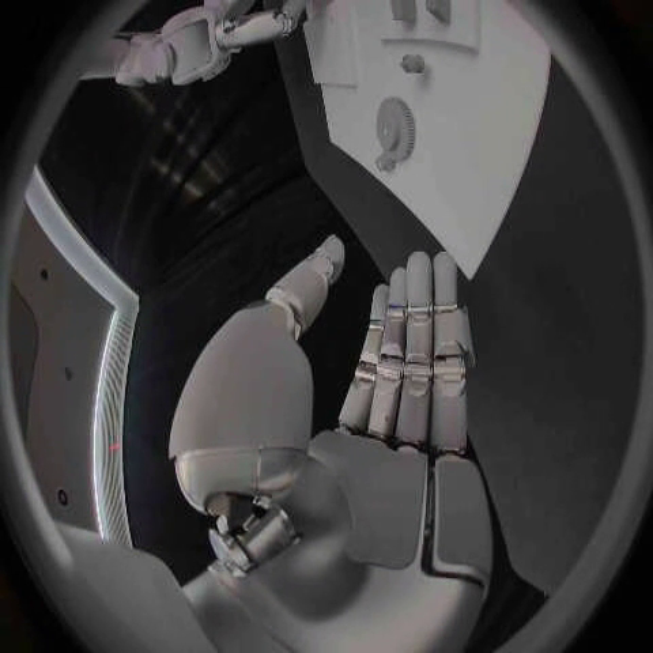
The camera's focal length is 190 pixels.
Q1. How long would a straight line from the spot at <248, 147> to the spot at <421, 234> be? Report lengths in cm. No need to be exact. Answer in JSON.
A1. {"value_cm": 218}

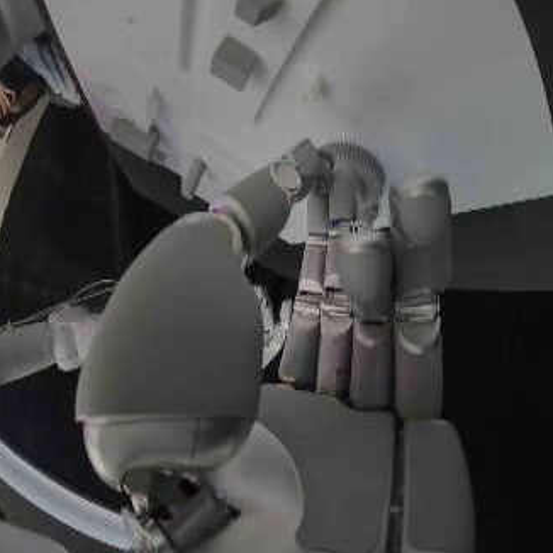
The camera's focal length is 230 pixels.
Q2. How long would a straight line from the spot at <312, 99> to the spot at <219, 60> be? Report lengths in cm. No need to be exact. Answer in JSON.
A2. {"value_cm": 6}

